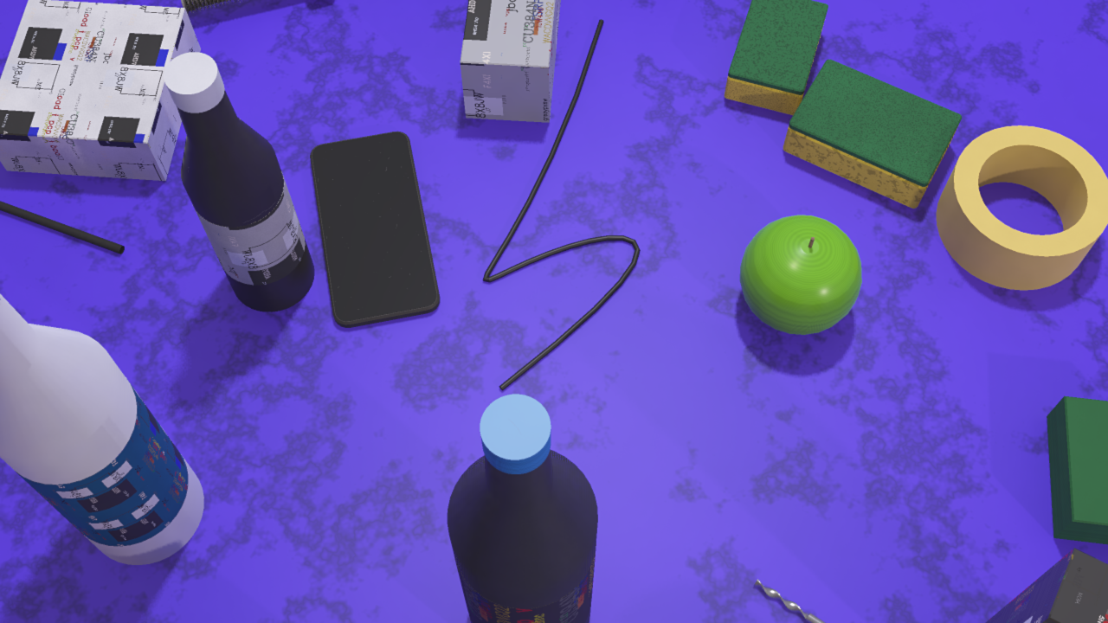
i need the depth for the phone at (373, 230)
Measure in centimetres. Just the number. Answer: 92.2
Camera distance of the surface at (976, 267)? Measure in centimetres. Just the number. Answer: 90.2
How far is the sponge at (871, 132) from me, looking through this camera? Measure in centimetres. Just the number. Answer: 92.7
Do you think the surface at (160, 51) or the bottle at (238, 191) is closer to the camera? Answer: bottle at (238, 191)
